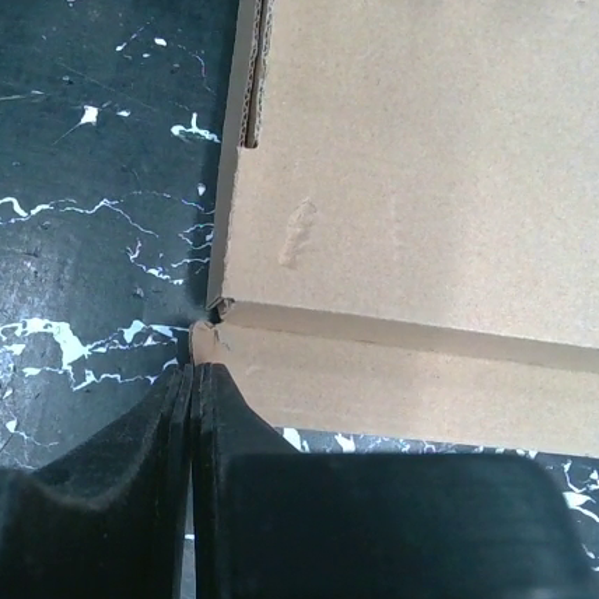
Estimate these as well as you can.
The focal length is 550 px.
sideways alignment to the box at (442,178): Right: 7.1 cm
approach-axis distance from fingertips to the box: 4.4 cm
